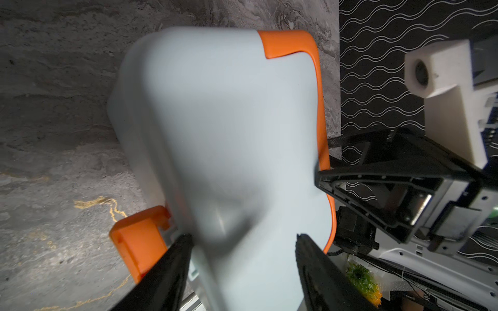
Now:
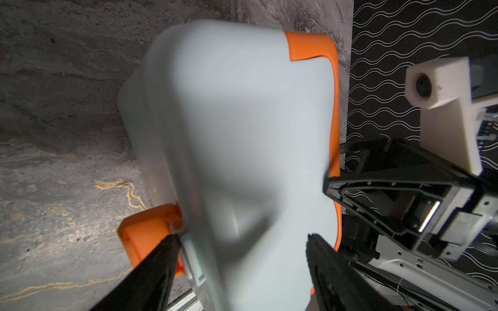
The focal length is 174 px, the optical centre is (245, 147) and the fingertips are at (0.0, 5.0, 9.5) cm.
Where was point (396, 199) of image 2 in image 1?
[391, 191]
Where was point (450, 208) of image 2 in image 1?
[443, 201]
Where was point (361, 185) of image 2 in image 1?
[351, 178]
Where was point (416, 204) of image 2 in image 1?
[410, 196]
